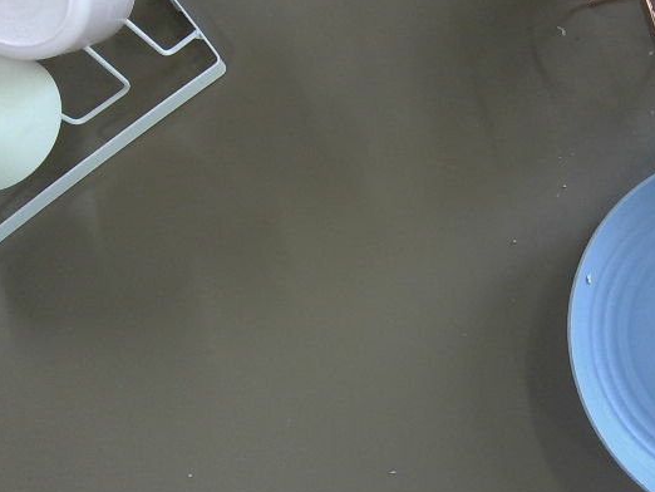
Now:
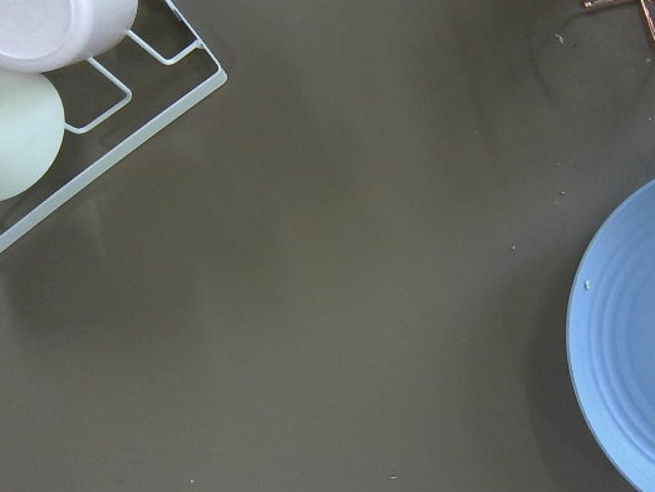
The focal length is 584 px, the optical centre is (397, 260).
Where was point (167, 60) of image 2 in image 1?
[165, 51]
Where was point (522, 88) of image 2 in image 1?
[524, 80]
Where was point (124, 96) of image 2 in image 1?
[122, 86]
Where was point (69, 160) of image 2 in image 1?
[67, 150]
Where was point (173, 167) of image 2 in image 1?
[172, 159]
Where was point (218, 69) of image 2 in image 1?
[217, 60]
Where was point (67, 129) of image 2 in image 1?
[64, 120]
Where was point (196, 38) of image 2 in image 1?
[195, 28]
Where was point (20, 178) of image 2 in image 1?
[18, 168]
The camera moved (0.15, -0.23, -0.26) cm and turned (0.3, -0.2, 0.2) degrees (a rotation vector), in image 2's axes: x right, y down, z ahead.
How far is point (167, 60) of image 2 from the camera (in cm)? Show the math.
Match in image 1: (165, 51)
Lens distortion: small
Without the rotation = (165, 51) rotated by (-0.3, 0.2, -0.2) degrees = (167, 56)
Parallax in y = 56 - 60 = -4 px, too small to triangulate
Estimated depth ≈ 38.3 cm
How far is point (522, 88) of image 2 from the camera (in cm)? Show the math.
Match in image 1: (524, 80)
Lens distortion: small
Without the rotation = (524, 80) rotated by (-0.3, 0.2, -0.2) degrees = (525, 83)
Parallax in y = 83 - 88 = -5 px, too small to triangulate
Estimated depth ≈ 38.9 cm
